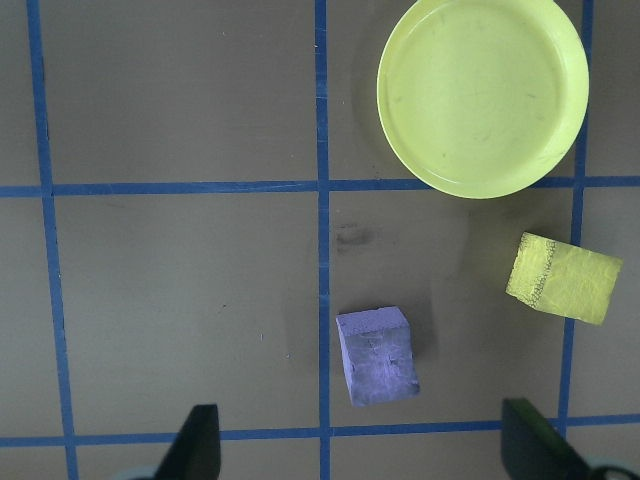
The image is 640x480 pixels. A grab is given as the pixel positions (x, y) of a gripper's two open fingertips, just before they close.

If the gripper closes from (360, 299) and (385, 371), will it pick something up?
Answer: No

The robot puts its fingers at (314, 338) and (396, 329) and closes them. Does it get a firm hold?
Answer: No

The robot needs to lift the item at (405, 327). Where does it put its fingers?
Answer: [[333, 358], [417, 345]]

